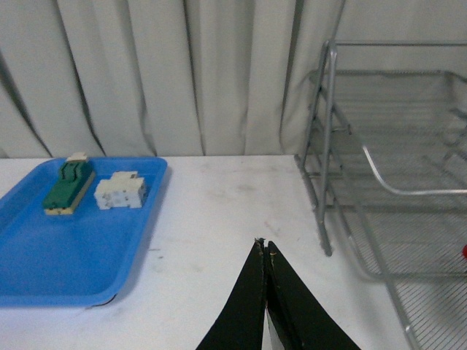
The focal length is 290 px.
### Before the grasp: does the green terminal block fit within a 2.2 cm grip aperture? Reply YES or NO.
NO

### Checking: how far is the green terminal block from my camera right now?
approximately 51.5 cm

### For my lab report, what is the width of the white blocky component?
approximately 8.3 cm

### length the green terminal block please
approximately 12.4 cm

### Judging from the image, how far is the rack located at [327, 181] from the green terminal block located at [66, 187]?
approximately 44.6 cm

